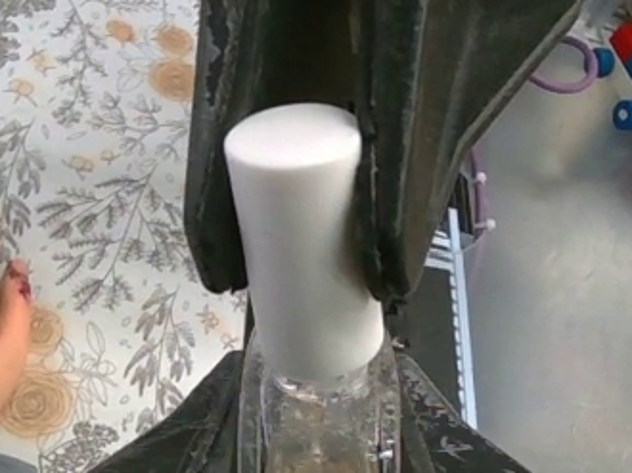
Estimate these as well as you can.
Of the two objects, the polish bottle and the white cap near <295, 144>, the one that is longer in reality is the polish bottle.
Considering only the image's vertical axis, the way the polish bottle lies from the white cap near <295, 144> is down.
